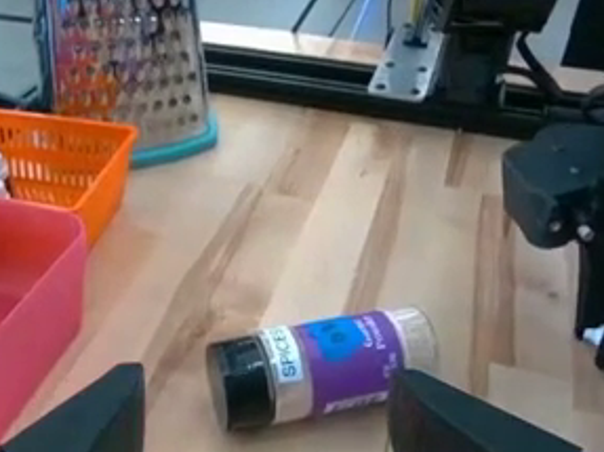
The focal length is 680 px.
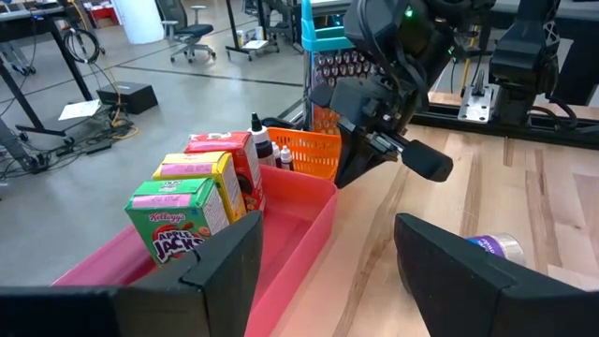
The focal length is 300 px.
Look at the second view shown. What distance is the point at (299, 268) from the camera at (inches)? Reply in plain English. Roughly 12.1 inches from the viewpoint.
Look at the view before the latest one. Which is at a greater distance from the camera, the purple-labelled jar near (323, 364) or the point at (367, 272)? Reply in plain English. The farther one is the point at (367, 272).
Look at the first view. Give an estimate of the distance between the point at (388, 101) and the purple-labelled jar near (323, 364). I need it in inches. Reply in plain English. Roughly 14.0 inches.
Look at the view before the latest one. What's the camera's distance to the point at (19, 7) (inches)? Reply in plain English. That's 125.0 inches.
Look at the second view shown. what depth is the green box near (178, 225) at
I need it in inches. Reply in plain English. 10.9 inches from the camera.
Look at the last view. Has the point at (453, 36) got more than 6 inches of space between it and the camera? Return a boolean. true
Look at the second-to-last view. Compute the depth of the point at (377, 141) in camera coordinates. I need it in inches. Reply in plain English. It's 23.7 inches away.
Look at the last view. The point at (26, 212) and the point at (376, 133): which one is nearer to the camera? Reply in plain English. the point at (376, 133)
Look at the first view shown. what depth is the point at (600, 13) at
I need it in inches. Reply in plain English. About 34.1 inches.
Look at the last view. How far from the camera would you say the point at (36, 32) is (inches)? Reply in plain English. The point at (36, 32) sits about 100.5 inches away.
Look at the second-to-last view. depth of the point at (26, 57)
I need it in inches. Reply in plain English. 109.2 inches.
